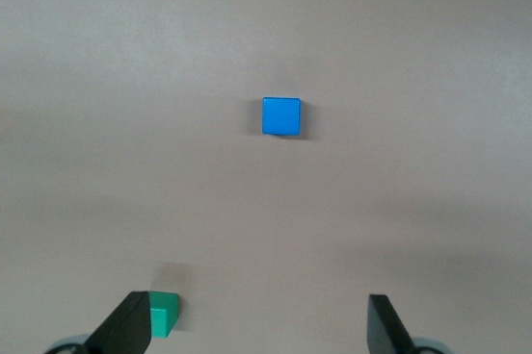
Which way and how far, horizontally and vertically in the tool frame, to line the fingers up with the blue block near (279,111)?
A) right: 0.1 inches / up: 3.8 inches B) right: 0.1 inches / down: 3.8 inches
A

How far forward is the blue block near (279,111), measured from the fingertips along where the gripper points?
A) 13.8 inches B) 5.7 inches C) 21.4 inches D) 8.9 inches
A

